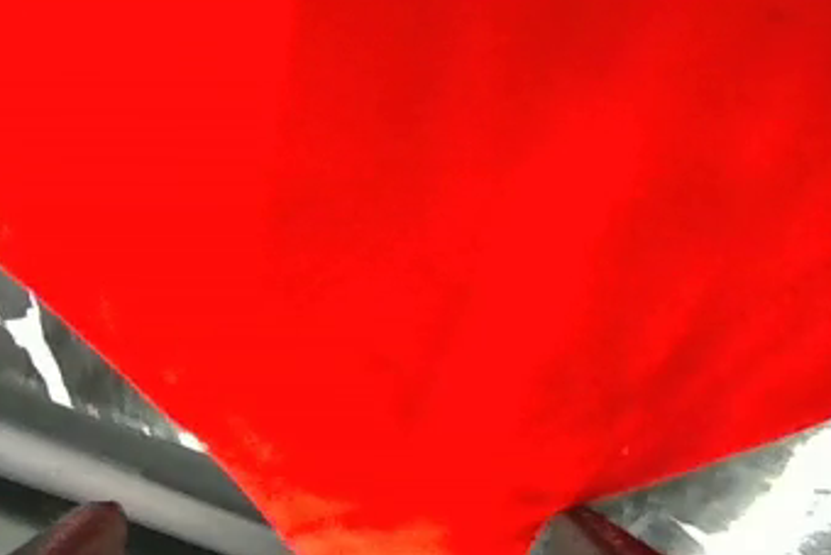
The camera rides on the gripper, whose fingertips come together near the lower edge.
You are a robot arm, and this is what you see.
**Question:** how far the cloth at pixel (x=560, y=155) from gripper fingers
I need it in centimeters.
**Answer:** 6.9 centimeters

